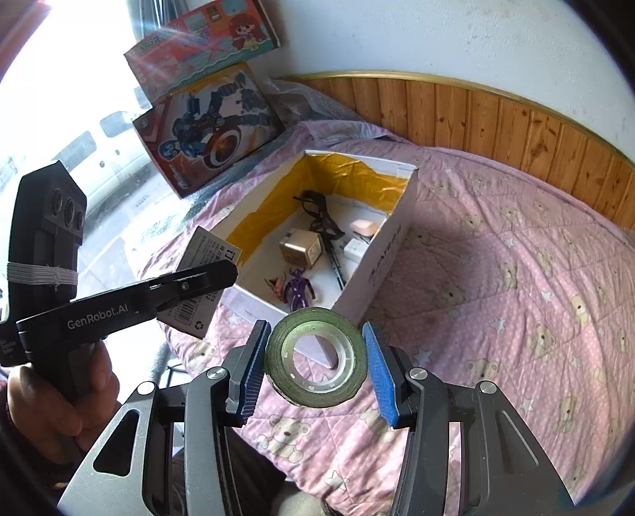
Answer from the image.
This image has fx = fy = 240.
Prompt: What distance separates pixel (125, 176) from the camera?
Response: ~3330 mm

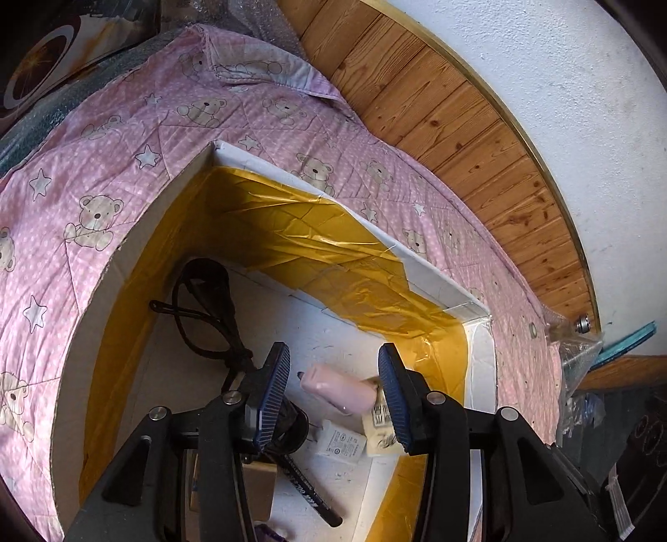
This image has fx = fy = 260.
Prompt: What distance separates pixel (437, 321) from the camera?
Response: ~203 mm

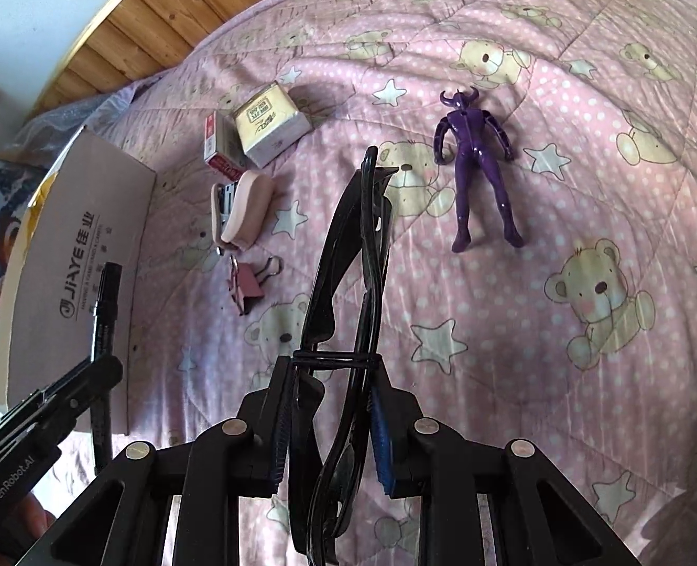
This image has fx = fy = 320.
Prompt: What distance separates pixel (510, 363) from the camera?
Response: ~137 mm

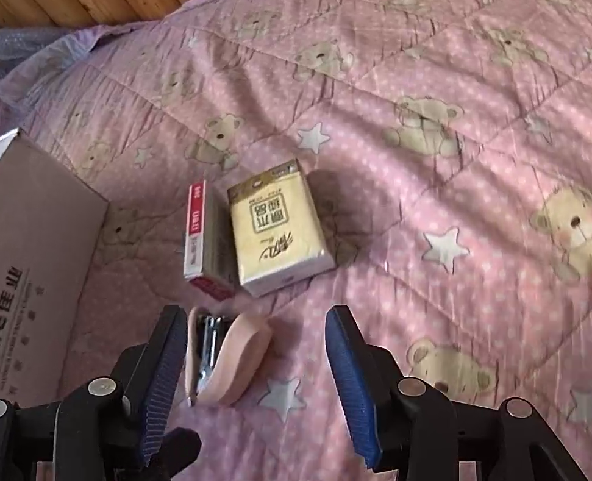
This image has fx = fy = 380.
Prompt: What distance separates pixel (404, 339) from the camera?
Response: ~195 mm

